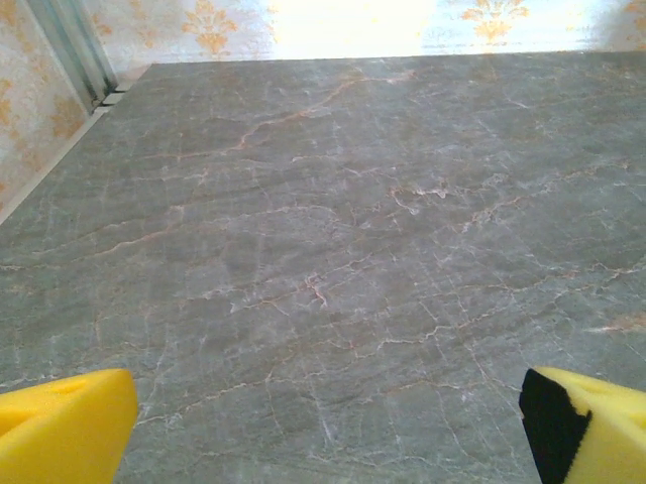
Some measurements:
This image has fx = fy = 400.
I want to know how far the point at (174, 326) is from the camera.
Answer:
Approximately 206 millimeters.
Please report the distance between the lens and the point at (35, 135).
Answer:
Looks like 391 millimeters.
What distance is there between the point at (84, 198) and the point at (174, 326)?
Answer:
Somewhere around 146 millimeters.
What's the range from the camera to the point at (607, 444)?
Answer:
The depth is 66 millimeters.
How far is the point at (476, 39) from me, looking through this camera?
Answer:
About 393 millimeters from the camera.
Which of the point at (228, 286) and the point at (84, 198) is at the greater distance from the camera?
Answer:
Farther: the point at (84, 198)
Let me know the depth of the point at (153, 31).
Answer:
422 millimeters, roughly.
